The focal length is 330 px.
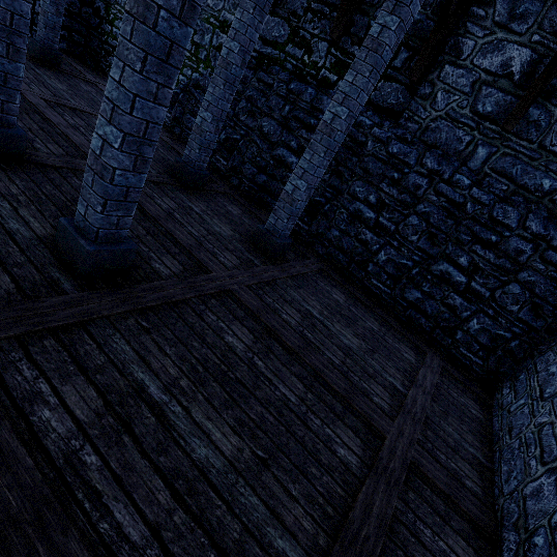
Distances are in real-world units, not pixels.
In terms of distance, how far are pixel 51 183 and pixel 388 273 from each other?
5963mm

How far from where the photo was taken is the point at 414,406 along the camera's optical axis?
14.2 ft

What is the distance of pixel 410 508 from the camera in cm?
290

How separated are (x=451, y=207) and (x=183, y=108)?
808cm

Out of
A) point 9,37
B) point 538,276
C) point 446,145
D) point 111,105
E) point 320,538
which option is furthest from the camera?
point 446,145

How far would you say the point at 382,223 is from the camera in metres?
6.97

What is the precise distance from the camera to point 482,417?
16.7ft

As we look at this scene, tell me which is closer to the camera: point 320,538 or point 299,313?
point 320,538

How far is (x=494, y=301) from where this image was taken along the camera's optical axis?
19.8 ft

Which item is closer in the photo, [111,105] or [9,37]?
[111,105]

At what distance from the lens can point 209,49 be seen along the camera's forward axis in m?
9.54

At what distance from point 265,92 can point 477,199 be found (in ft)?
18.3

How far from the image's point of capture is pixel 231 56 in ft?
20.0

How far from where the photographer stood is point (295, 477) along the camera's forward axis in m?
2.62

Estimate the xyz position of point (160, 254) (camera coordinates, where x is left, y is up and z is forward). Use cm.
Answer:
(153, 30, 444)

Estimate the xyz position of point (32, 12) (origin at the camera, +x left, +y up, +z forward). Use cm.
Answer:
(737, 795, 1084)

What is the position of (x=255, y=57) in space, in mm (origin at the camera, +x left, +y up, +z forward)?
(563, 5560, 8798)

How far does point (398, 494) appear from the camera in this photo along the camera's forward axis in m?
2.93

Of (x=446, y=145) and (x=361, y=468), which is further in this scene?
(x=446, y=145)

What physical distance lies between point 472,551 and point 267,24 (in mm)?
10570

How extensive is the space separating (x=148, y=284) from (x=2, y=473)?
7.17 feet

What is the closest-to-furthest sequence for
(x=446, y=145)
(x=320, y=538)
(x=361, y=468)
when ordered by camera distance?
(x=320, y=538) → (x=361, y=468) → (x=446, y=145)

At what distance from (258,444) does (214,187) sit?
632cm
